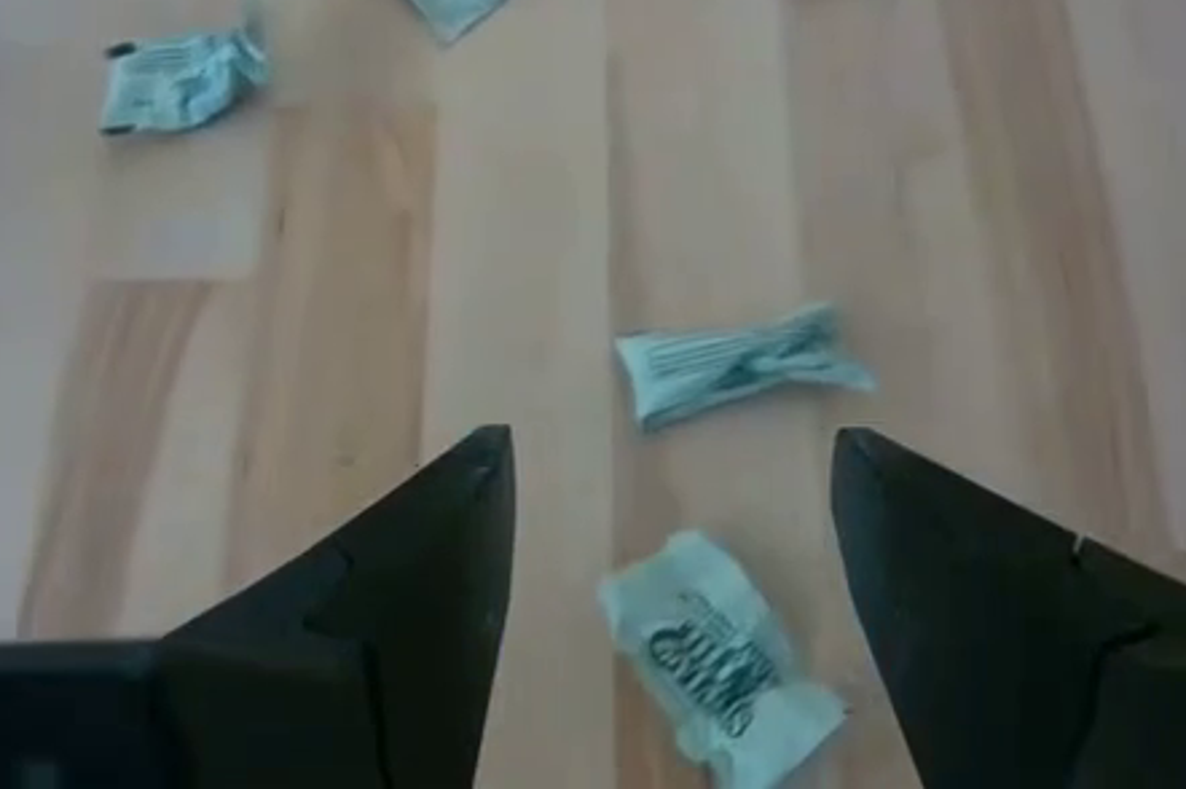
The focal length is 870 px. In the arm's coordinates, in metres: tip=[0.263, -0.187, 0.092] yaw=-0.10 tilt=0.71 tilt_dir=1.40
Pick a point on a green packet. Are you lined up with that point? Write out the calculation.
Green packet: at (701, 640)
Going straight down, the gripper lands at: (620, 539)
Gap right in the picture ≈ 0.016 m
Gap up in the picture ≈ -0.020 m
Picture right, in the arm's axes = (cos(yaw), sin(yaw)) = (cos(-0.10), sin(-0.10)) = (0.995, -0.100)
Picture up, in the arm's axes = (-sin(yaw), cos(yaw)) = (0.100, 0.995)
Move = gap right * picture right + gap up * picture up = 0.016 * (0.995, -0.100) + (-0.020) * (0.100, 0.995) = (0.014, -0.022) m
Target = tip + move = (0.263, -0.187) + (0.014, -0.022) = (0.277, -0.209) m
Distance to move = sqrt(0.014^2 + (-0.022)^2) = 0.026 m
Lined up (within 0.02 m)? 0.026 >= 0.02, so no
